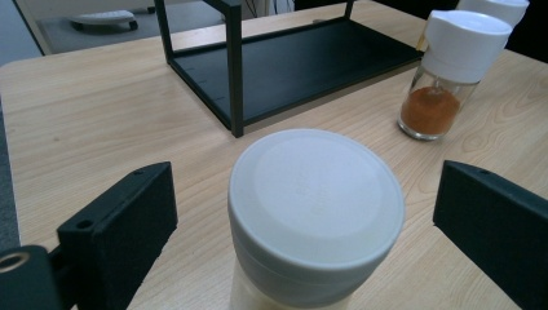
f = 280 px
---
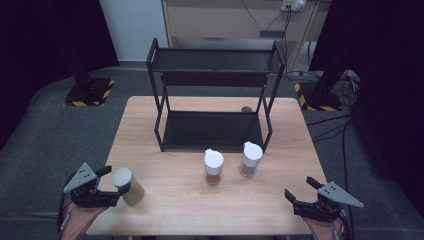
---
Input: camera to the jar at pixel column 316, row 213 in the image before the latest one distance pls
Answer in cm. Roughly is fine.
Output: 11 cm.
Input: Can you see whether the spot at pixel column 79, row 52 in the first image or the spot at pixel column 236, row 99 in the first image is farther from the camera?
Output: The spot at pixel column 79, row 52 in the first image.
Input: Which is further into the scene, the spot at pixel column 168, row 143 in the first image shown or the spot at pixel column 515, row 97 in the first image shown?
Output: The spot at pixel column 515, row 97 in the first image shown.
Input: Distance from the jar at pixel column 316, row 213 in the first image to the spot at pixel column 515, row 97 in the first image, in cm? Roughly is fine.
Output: 52 cm.
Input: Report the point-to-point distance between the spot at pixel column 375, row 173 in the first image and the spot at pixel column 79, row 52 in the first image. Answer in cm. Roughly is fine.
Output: 55 cm.
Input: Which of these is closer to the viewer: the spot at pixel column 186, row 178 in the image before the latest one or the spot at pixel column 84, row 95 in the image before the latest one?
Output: The spot at pixel column 186, row 178 in the image before the latest one.
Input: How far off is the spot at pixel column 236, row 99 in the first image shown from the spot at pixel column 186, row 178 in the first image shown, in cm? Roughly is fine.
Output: 10 cm.
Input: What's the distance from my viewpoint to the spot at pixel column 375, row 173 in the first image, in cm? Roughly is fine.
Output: 12 cm.
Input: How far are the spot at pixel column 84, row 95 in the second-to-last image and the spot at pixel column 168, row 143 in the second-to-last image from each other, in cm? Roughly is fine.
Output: 17 cm.
